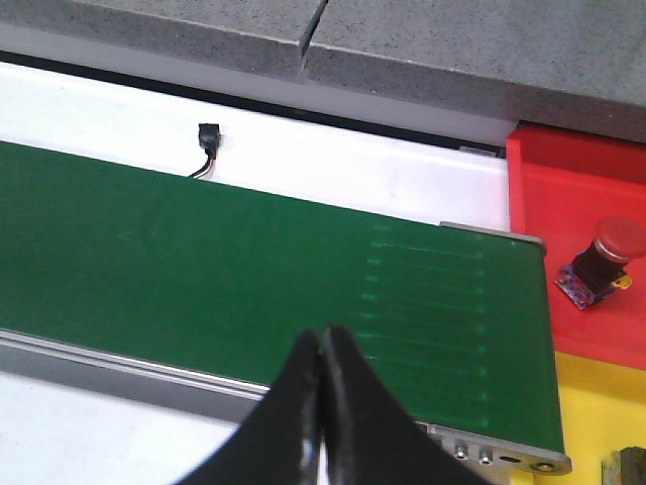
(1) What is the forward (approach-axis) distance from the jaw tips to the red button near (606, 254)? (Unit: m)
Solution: Close to 0.244 m.
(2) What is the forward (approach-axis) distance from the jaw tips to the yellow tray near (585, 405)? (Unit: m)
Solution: Close to 0.196 m.
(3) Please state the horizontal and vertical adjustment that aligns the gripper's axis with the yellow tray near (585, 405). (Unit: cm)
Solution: Move the gripper 18.6 cm to the right and 17.2 cm down.
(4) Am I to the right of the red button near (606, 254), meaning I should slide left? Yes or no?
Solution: No
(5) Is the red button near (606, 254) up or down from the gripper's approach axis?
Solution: To aim directly at the red button near (606, 254), the end effector must shift, in its own frame, down.
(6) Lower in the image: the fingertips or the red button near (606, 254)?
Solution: In the image, the fingertips appear lower than the red button near (606, 254).
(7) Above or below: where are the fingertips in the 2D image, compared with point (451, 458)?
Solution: In the 2D image, the fingertips are above point (451, 458).
